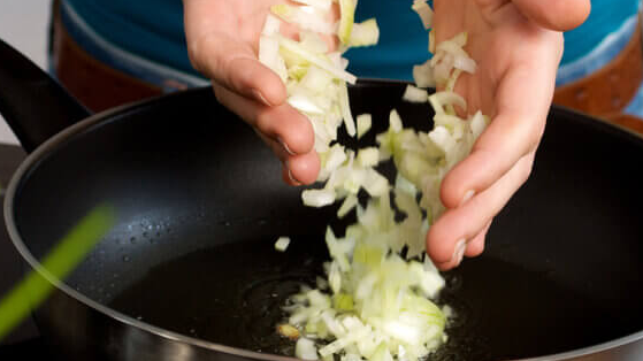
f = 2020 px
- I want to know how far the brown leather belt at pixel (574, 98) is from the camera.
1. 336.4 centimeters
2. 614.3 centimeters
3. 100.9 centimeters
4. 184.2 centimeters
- 3. 100.9 centimeters
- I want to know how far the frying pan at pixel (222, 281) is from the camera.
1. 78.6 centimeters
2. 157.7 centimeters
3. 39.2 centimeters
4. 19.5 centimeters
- 1. 78.6 centimeters
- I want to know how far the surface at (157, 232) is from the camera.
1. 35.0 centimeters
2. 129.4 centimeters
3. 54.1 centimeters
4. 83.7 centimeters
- 4. 83.7 centimeters
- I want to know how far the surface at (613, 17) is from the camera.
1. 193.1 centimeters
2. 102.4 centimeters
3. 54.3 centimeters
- 2. 102.4 centimeters
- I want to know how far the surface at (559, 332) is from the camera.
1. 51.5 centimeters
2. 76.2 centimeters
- 2. 76.2 centimeters
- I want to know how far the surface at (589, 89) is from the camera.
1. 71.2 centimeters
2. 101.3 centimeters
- 2. 101.3 centimeters
